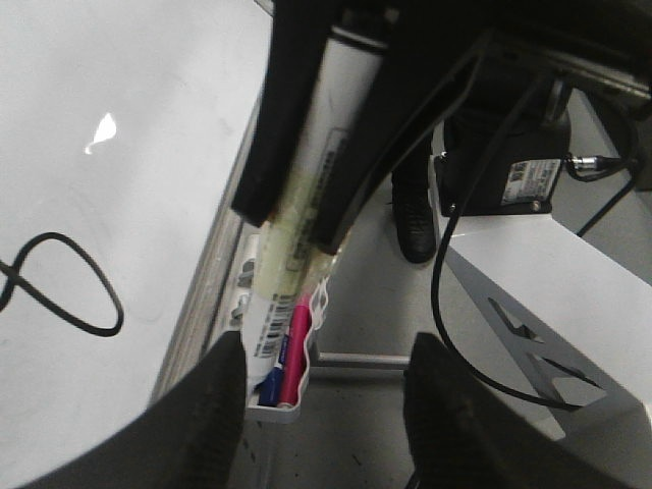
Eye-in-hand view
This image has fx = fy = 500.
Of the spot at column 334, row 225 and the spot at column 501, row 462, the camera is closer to the spot at column 501, row 462.
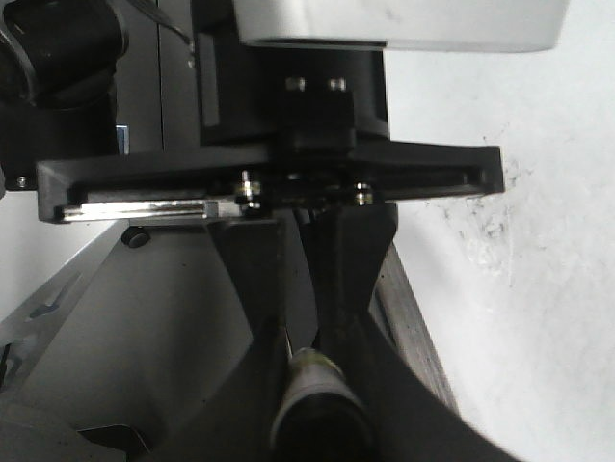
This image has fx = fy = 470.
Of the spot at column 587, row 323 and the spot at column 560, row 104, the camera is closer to the spot at column 587, row 323.
